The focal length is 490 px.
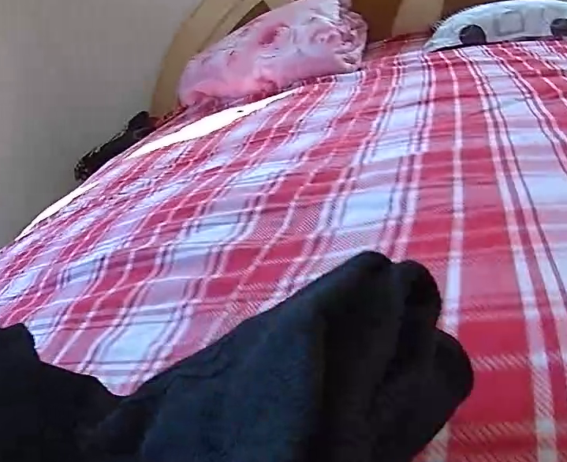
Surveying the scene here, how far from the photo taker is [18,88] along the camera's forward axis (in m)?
1.934

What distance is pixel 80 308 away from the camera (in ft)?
1.506

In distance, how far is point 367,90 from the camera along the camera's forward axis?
0.977m

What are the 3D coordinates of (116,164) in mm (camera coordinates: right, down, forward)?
(-425, -190, 1205)

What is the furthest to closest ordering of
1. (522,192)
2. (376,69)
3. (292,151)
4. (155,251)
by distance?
(376,69)
(292,151)
(155,251)
(522,192)

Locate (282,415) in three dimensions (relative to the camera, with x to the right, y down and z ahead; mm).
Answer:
(0, 39, 96)

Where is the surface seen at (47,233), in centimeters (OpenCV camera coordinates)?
(-42.7, -1.8, 81.7)

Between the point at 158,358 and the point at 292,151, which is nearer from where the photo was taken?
the point at 158,358

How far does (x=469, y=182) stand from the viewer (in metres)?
0.426

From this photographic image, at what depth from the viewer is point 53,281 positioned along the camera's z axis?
1.864ft

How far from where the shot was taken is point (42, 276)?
0.605 m

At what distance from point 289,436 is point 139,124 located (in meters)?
2.051

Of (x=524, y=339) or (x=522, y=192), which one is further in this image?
(x=522, y=192)

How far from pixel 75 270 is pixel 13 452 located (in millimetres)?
396

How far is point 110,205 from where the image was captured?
789mm

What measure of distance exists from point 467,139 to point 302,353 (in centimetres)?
50.1

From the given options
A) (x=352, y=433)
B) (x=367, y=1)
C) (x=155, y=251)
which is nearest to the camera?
(x=352, y=433)

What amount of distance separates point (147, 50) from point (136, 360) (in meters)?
1.897

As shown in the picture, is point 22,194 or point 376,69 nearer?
point 376,69

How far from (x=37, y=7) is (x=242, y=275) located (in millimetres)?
2224

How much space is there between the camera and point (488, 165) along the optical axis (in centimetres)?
45.3

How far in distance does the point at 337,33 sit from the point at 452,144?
864mm

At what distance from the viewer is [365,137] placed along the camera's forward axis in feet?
2.154
